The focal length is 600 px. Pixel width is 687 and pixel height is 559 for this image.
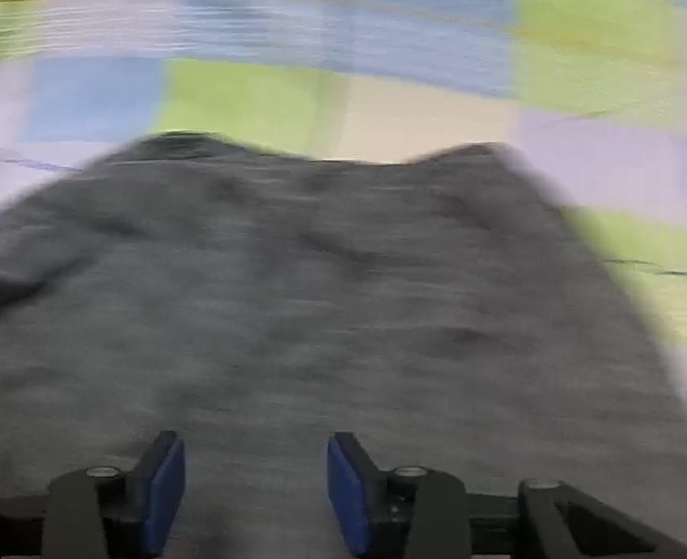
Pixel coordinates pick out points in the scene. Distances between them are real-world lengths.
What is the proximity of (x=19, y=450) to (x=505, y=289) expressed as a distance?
262 mm

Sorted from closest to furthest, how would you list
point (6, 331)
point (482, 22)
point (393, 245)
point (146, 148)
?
point (6, 331), point (393, 245), point (146, 148), point (482, 22)

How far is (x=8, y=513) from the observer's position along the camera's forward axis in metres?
0.076

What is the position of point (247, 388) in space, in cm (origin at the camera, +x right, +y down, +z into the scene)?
(-4.2, 4.8, 26.5)

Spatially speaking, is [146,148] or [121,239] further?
[146,148]

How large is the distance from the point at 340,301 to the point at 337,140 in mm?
286

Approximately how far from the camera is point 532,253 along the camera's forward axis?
0.357 meters

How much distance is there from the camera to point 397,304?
31.9 centimetres

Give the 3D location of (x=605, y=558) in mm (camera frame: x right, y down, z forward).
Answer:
(34, 34, 66)

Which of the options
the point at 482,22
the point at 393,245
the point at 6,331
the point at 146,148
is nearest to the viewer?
the point at 6,331

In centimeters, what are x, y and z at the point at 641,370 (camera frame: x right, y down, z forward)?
(15.1, 4.4, 27.9)

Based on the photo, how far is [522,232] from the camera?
1.220 ft

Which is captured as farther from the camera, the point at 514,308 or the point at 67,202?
the point at 67,202

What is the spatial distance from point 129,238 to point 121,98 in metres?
0.290

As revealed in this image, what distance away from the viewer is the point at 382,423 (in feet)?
0.840

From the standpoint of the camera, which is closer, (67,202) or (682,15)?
(67,202)

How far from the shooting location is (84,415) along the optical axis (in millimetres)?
246

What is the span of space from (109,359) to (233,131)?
35.9 cm

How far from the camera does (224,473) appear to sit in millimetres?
232

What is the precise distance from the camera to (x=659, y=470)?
0.232 metres

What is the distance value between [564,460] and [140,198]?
0.318 meters

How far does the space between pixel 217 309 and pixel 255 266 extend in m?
0.039

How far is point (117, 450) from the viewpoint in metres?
0.230
